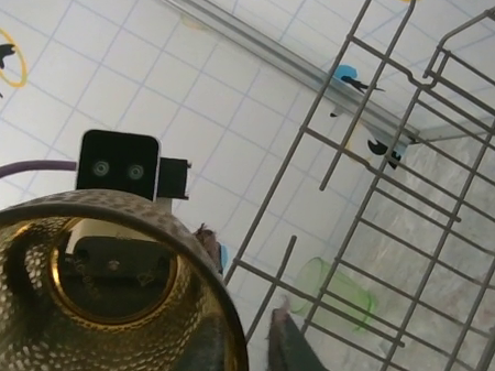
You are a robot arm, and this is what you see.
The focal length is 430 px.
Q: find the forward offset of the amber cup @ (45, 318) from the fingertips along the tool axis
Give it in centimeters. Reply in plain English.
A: Looking down the gripper's axis, the fingertips are behind the amber cup @ (45, 318) by 2.5 centimeters.
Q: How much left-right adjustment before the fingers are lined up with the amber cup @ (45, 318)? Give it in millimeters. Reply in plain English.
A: Seen from the wrist camera, the amber cup @ (45, 318) is offset from the fingertips by 60 millimeters left.
